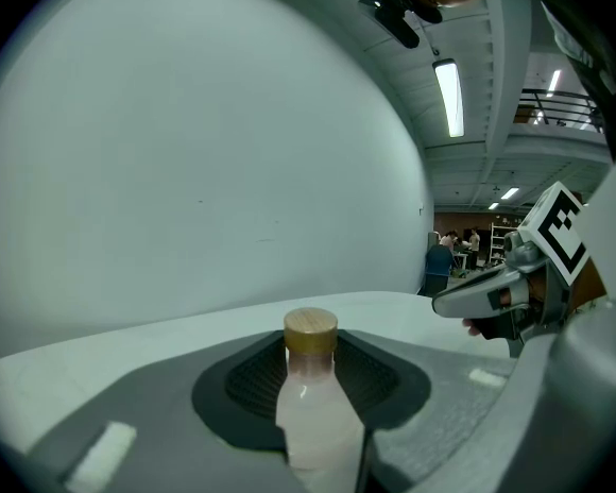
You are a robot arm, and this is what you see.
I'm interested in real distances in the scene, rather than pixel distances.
Point column 208, row 292 lies at a distance from point column 431, row 160 of about 3.23 metres.
Between point column 208, row 292 and point column 373, row 272, the one more in the foreground is point column 208, row 292.
The distance between the lens and point column 431, row 160 is 2.08 metres.
Taking depth into account, point column 427, row 165 and point column 423, row 186 are 0.74 metres apart.
The straight-line distance between point column 424, row 152 and point column 373, row 272 is 2.36 metres.
The distance between the lens and point column 456, row 217 is 3.58 metres.
Seen from the camera, of point column 423, row 186 and point column 427, row 165 the further one is point column 427, row 165.
